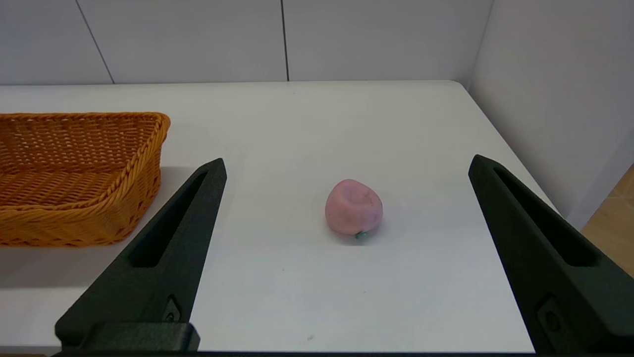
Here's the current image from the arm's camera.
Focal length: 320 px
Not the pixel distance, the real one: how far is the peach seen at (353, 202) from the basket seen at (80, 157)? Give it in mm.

Straight line: 385mm.

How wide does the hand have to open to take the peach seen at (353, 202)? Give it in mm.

About 58mm across.

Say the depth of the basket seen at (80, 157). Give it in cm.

43.8cm from the camera.

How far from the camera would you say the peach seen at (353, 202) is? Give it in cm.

I'd estimate 31.9cm.

